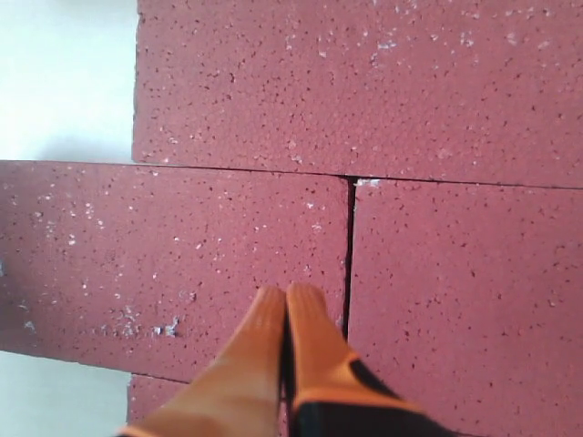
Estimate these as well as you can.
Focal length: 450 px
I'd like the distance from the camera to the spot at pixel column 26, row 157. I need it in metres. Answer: 0.329 metres
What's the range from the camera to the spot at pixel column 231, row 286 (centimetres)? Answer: 24.6 centimetres
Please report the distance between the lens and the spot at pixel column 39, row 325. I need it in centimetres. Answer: 28.0 centimetres
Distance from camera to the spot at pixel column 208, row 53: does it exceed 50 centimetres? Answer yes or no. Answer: no
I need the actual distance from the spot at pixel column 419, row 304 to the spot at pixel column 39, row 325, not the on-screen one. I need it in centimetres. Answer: 22.8 centimetres
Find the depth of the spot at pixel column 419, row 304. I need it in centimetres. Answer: 22.0 centimetres
